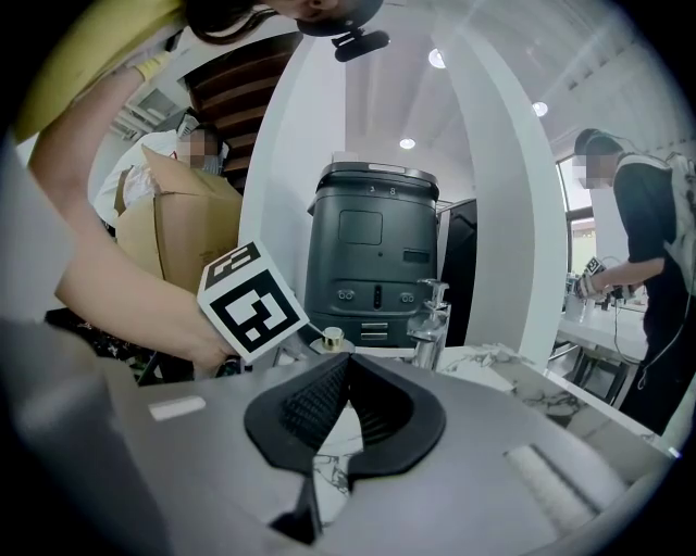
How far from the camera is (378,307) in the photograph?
59.2 centimetres

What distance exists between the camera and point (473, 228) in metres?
0.656

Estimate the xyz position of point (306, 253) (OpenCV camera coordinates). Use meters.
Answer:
(-0.299, -0.134, 1.055)

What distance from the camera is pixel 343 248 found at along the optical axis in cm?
58.0

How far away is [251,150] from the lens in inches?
56.86

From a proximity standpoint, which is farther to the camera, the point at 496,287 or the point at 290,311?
the point at 496,287

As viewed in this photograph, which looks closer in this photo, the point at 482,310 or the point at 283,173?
the point at 482,310

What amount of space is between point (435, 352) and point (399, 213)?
0.506 m

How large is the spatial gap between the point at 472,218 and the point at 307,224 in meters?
0.934

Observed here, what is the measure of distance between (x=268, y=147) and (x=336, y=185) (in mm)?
298

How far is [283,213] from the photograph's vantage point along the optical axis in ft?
2.145

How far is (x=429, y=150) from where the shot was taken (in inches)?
174.01

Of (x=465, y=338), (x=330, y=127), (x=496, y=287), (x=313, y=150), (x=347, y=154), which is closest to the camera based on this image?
(x=496, y=287)

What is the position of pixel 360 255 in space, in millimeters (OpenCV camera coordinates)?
(32, -65, 580)

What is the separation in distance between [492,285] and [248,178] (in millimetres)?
898

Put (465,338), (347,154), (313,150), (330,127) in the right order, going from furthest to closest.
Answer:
(347,154) → (330,127) → (313,150) → (465,338)

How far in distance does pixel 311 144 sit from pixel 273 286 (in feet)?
3.738

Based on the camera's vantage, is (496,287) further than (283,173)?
No

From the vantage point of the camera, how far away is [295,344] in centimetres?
15.5

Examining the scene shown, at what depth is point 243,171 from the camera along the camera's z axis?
1.628 meters

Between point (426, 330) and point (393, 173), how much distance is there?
1.744 ft

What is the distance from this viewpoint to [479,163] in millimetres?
450

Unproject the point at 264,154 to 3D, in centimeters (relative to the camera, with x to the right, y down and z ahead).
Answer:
(-31.4, -43.3, 47.9)
